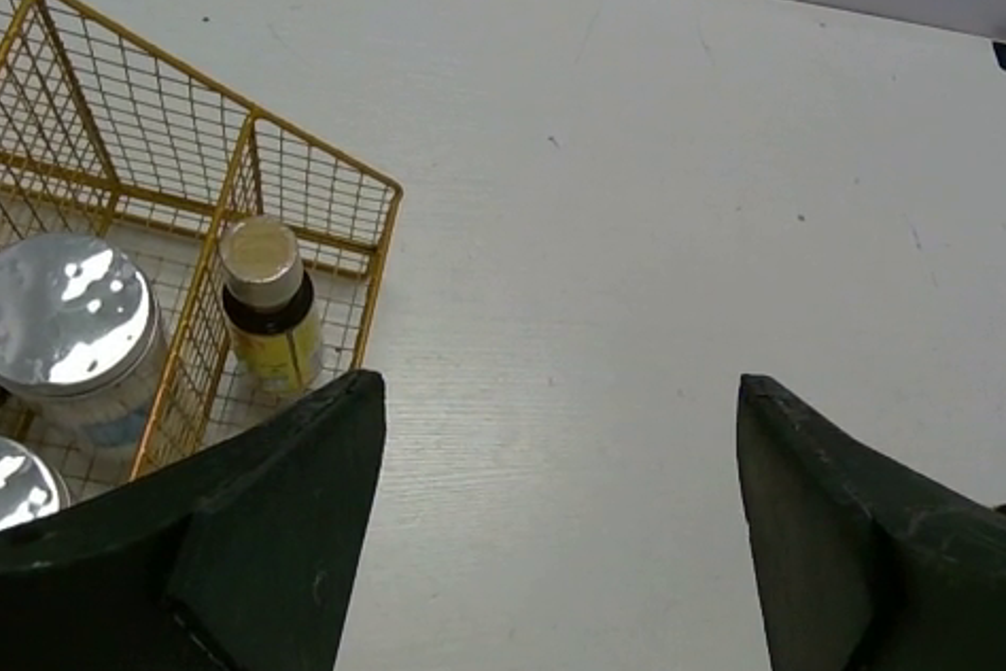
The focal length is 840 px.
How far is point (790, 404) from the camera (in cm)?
12.5
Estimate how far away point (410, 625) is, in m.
0.458
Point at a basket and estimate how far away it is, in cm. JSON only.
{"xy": [139, 132], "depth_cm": 50.2}
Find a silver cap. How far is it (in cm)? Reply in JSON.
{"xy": [58, 308], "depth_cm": 28.5}
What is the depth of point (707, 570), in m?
0.529
